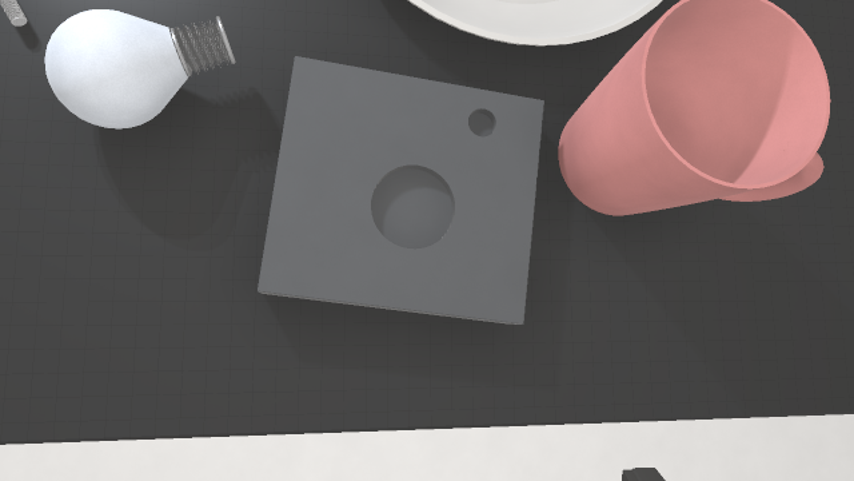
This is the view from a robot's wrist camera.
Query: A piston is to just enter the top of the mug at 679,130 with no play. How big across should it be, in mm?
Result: 89
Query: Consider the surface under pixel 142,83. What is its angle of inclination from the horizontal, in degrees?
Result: 54
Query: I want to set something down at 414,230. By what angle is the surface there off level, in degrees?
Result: 0
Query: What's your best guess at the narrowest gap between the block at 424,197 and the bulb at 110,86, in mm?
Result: 30
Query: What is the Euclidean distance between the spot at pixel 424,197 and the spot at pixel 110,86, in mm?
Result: 167
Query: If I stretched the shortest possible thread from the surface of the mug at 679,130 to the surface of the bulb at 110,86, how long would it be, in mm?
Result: 191
